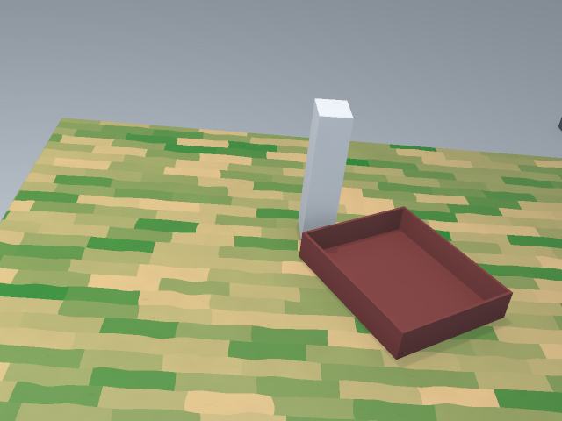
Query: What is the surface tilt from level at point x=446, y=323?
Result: 90 degrees
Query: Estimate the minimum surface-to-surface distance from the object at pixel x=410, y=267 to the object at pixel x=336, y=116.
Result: 0.7 centimeters
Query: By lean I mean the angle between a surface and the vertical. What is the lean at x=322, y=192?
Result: 0 degrees
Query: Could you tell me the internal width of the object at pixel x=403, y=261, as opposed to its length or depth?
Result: 14.6 centimeters
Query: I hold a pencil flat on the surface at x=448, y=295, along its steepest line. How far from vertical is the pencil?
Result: 90 degrees
